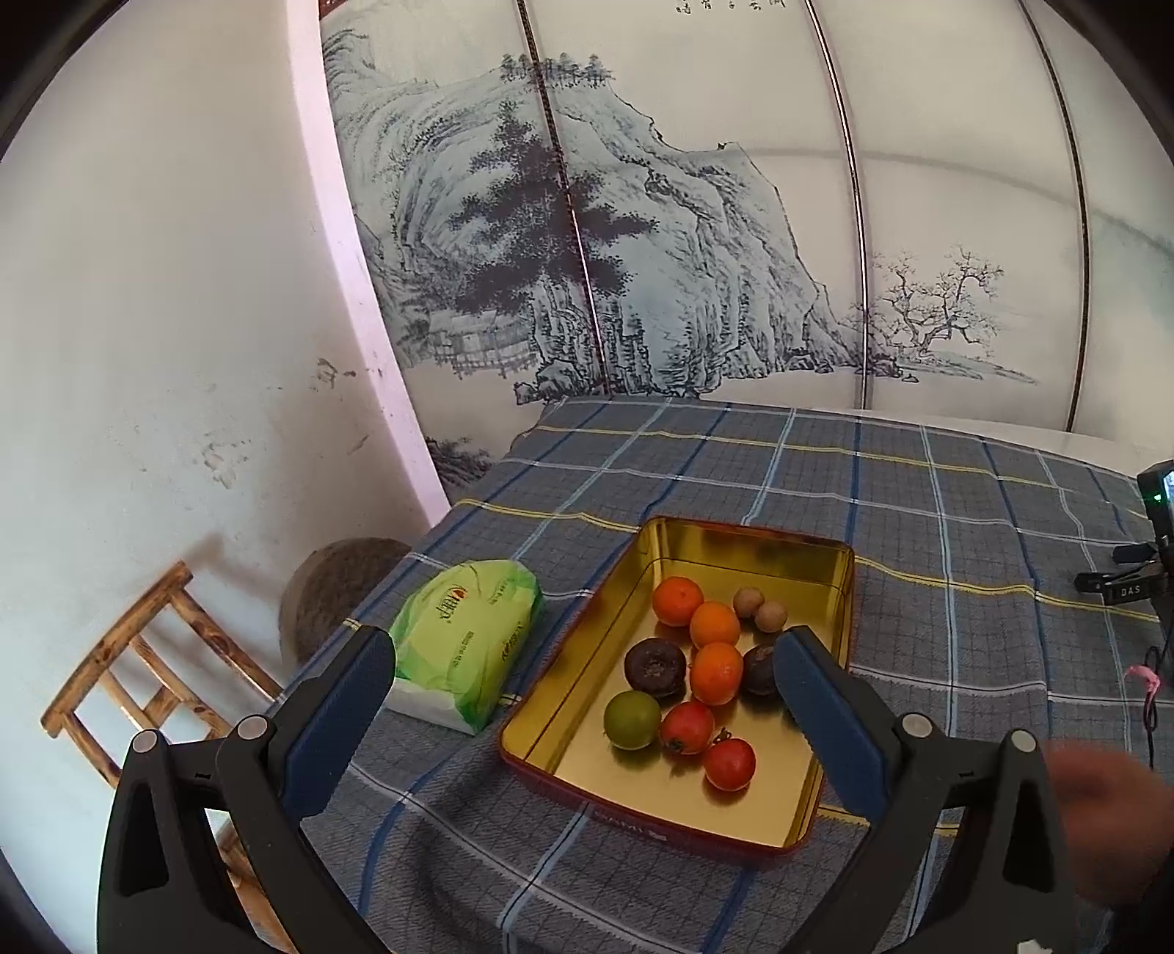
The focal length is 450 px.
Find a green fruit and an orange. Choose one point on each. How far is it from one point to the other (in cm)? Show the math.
Green fruit: at (633, 713), depth ≈ 24.4 cm
Orange: at (674, 601), depth ≈ 32.2 cm
Difference in the image plane ≈ 6.3 cm
Depth difference = 32.2 - 24.4 = 7.8 cm
Straight-line distance = √(difference in the image plane² + depth difference²) = √(6.3² + 7.8²) = 10.0 cm
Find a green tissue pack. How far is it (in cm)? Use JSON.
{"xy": [458, 634], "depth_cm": 28.9}
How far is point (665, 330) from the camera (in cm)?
76.1
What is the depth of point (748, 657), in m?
0.273
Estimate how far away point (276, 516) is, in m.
0.794
